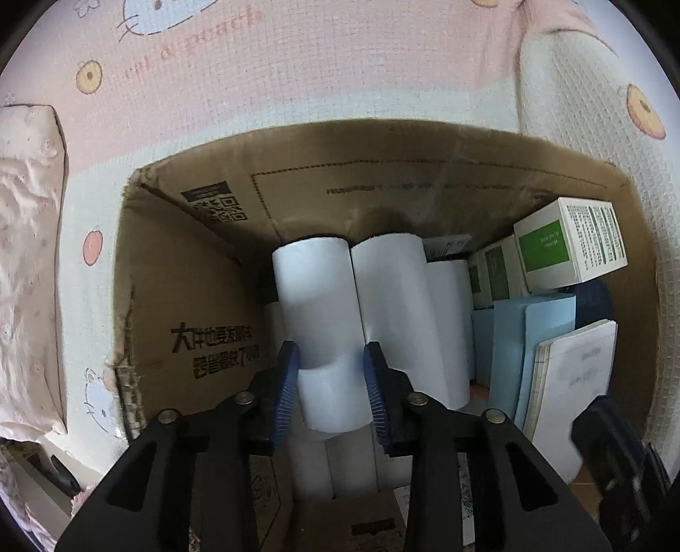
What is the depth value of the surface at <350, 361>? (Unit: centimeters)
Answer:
about 14.2 cm
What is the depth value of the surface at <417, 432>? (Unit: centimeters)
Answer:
about 6.3 cm
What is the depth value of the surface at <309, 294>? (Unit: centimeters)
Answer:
about 14.4 cm
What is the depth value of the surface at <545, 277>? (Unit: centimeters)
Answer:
about 12.6 cm
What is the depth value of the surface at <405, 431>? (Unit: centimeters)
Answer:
about 6.4 cm
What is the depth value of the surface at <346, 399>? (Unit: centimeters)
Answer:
about 13.8 cm
